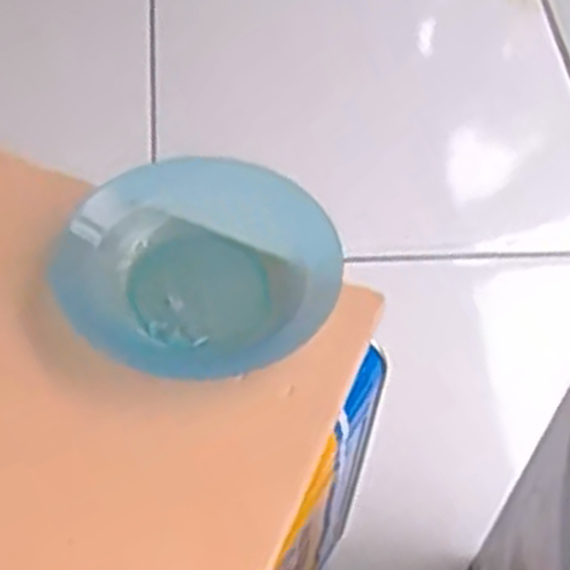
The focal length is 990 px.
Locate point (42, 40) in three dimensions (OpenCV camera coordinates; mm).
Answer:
(-283, -284, 1159)

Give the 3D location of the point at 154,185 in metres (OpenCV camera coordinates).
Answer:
(-0.064, -0.048, 0.486)

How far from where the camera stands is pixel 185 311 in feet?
1.522

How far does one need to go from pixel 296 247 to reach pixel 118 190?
9.1cm

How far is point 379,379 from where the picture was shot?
1.617 feet

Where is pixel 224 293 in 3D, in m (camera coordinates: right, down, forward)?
(-0.029, 0.004, 0.471)

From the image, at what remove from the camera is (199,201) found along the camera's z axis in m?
0.487

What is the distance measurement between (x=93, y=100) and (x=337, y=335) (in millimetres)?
898

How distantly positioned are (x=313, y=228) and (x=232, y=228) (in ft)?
0.130

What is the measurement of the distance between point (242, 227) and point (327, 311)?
6.9cm

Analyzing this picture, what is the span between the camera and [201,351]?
448 mm

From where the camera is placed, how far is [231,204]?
486 millimetres

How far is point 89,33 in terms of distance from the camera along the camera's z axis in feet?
3.875

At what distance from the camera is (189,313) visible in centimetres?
46.4

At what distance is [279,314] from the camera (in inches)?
18.00

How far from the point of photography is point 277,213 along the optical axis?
1.586ft
